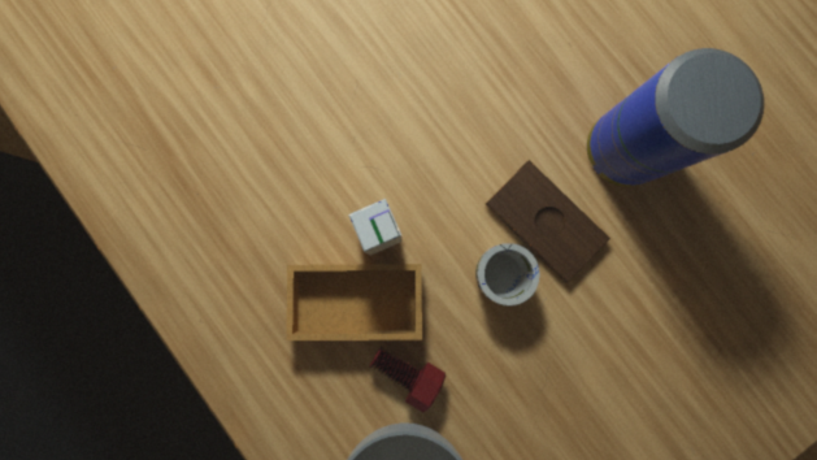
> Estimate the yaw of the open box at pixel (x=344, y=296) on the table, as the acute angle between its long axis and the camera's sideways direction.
0 deg.
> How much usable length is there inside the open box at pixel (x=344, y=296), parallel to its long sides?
7.7 cm.
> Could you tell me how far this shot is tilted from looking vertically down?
4 deg.
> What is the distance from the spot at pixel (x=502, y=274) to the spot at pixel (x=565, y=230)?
5.1 cm.
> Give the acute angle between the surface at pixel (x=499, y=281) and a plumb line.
90 deg.
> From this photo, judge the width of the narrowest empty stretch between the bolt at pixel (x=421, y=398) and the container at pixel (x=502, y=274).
5.5 cm.
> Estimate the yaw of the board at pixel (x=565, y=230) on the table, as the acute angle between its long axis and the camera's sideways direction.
45 deg.
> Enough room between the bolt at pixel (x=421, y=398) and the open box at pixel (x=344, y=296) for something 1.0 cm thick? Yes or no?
No.
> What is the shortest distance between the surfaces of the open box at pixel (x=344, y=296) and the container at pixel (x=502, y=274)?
3.5 cm.
